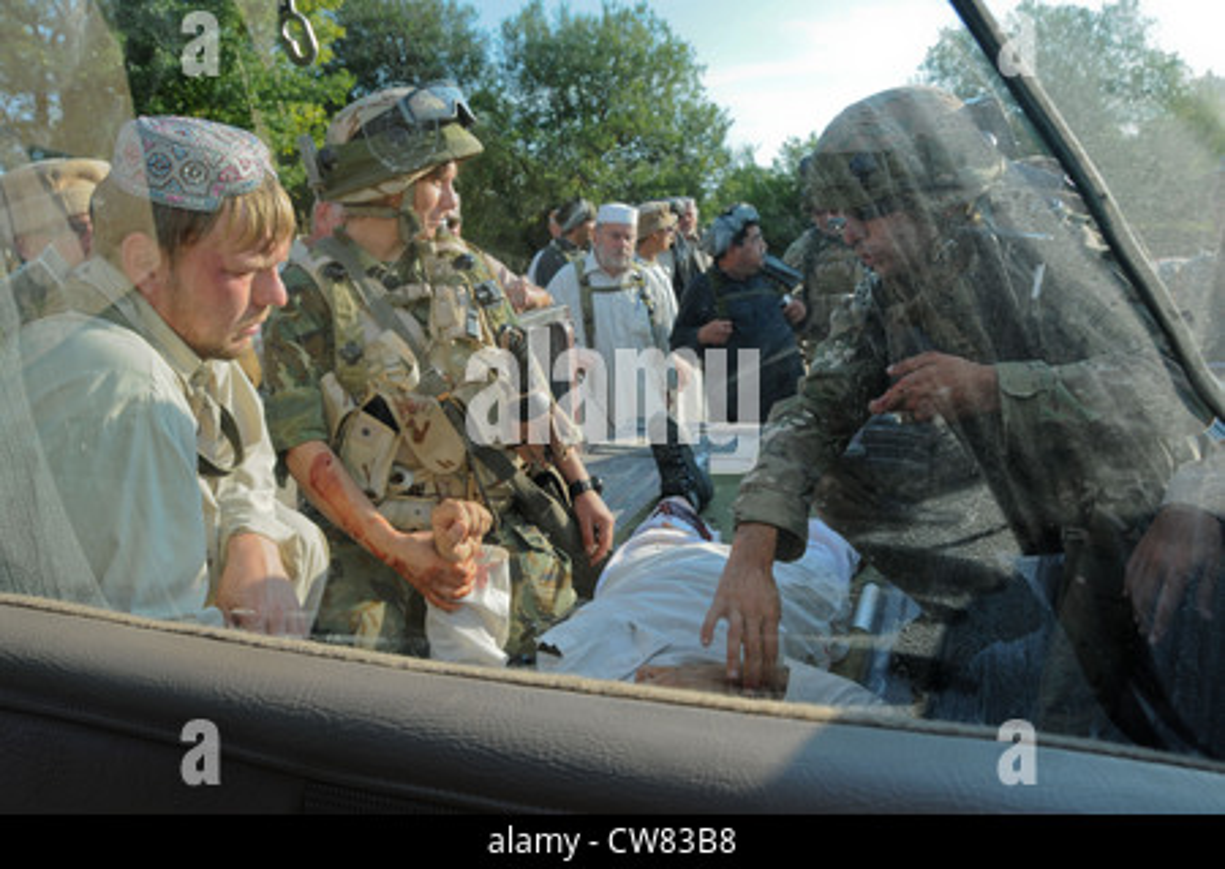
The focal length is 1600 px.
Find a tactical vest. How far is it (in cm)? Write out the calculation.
Location: (409, 369)
Edges: (415, 243), (417, 527)
Apparent size = √((417 − 415)² + (527 − 243)²) = 284 px
True size ≈ 53.2 cm
Distance = focal length × true size ÷ apparent size = 1600 × 53.2 ÷ 284 = 299.7 cm
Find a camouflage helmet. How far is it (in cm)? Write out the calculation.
Location: (902, 153)
Edges: (809, 162), (992, 145)
Apparent size = √((992 − 809)² + (162 − 145)²) = 184 px
True size ≈ 26.3 cm
Distance = focal length × true size ÷ apparent size = 1600 × 26.3 ÷ 184 = 228.7 cm
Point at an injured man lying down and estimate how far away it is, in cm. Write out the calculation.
Location: (681, 600)
Edges: (543, 636), (847, 617)
Apparent size = √((847 − 543)² + (636 − 617)²) = 305 px
True size ≈ 51.0 cm
Distance = focal length × true size ÷ apparent size = 1600 × 51.0 ÷ 305 = 267.5 cm
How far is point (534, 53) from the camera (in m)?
2.41
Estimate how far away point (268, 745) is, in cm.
215.6
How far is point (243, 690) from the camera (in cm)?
219.2
